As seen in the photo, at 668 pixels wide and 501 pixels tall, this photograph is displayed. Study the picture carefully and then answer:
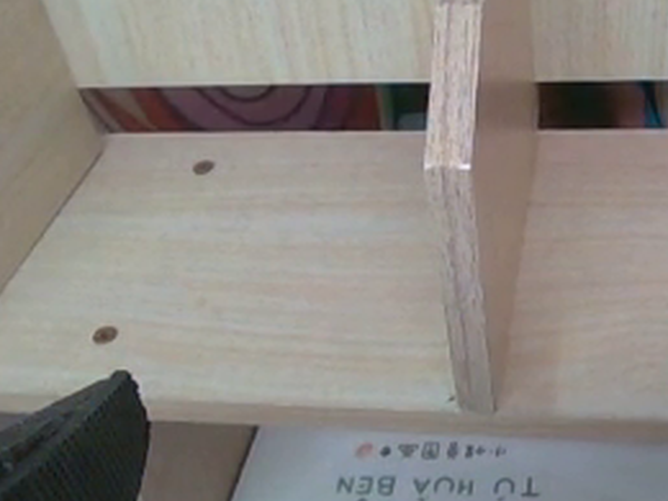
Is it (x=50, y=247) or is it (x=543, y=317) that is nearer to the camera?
(x=543, y=317)

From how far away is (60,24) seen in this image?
1.341 ft

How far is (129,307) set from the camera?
361 millimetres

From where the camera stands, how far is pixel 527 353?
0.305 meters

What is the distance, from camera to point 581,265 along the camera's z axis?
33.0 centimetres

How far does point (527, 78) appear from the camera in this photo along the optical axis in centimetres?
34.5

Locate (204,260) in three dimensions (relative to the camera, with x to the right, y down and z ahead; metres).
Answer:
(-0.045, 0.004, 0.374)

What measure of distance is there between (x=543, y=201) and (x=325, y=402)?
0.368ft

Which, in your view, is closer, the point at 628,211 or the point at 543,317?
the point at 543,317

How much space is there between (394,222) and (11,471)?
0.266 m

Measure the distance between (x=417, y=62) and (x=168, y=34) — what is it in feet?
0.315

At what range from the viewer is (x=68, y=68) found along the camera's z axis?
42.1 cm

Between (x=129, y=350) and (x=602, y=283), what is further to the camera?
(x=129, y=350)

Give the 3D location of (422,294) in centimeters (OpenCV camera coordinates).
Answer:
(3.0, 1.5, 33.7)

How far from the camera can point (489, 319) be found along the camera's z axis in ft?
0.900

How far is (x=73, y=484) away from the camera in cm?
12.7

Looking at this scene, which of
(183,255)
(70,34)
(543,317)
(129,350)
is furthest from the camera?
(70,34)

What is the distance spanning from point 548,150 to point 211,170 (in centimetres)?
13.4

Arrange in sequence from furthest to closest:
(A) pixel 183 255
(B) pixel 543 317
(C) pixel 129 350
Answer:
1. (A) pixel 183 255
2. (C) pixel 129 350
3. (B) pixel 543 317

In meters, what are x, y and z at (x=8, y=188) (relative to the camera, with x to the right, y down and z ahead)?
(-0.116, -0.022, 0.387)

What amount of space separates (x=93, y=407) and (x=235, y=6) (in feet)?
0.892

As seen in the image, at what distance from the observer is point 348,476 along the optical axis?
0.425m

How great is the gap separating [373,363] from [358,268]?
0.046m
